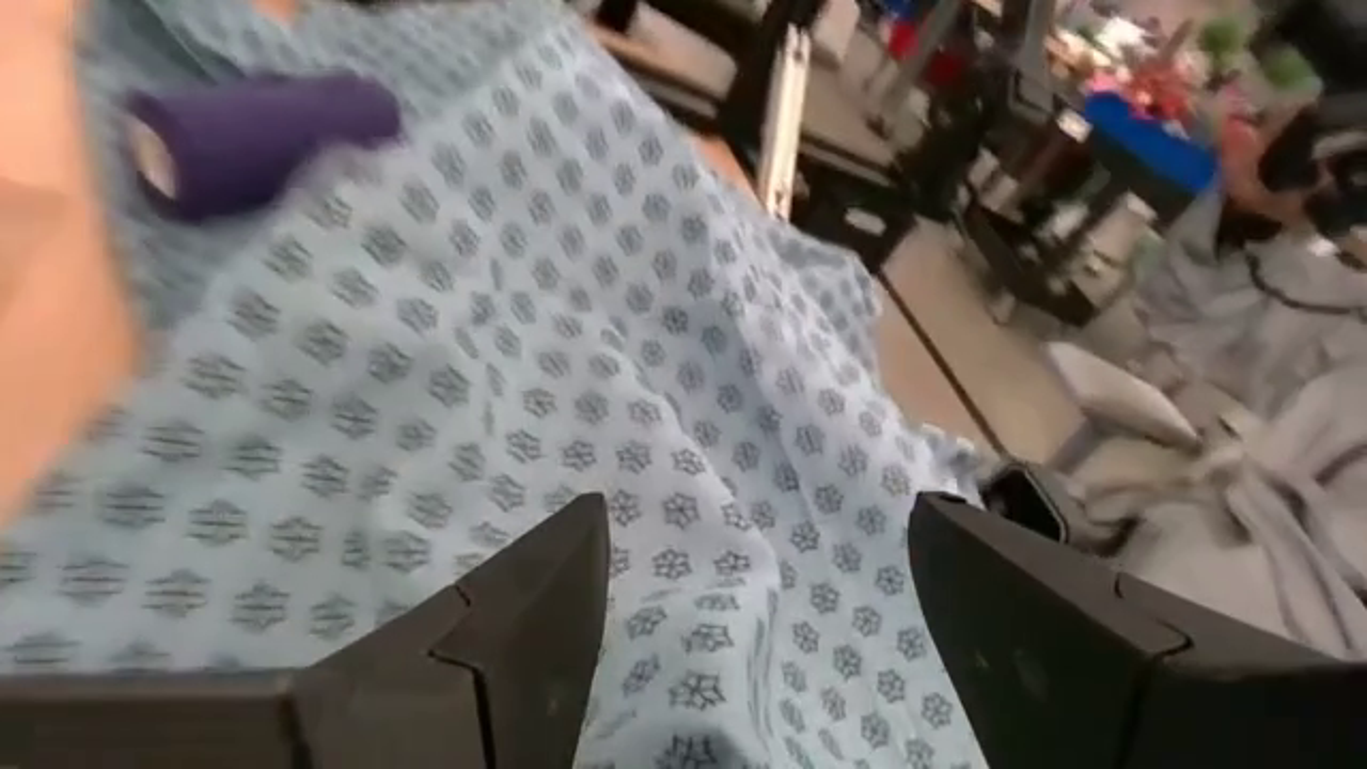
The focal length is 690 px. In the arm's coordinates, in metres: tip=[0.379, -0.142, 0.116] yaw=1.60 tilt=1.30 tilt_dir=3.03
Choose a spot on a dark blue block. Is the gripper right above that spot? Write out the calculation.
Dark blue block: at (259, 133)
Going straight down, the gripper lands: below the image
Offset right in the image ≈ -0.159 m
Offset up in the image ≈ 0.199 m
Image right, in the arm's axes = (cos(yaw), sin(yaw)) = (cos(1.60), sin(1.60)) = (-0.029, 1.000)
Image up, in the arm's axes = (-sin(yaw), cos(yaw)) = (-1.000, -0.029)
Move = offset right × image right + offset up × image up = -0.159 × (-0.029, 1.000) + 0.199 × (-1.000, -0.029) = (-0.194, -0.165) m
Target = tip + move = (0.379, -0.142) + (-0.194, -0.165) = (0.185, -0.307) m
Length of the move = √((-0.194)² + (-0.165)²) = 0.255 m
Lined up (within 0.02 m)? 0.255 ≥ 0.02, so no
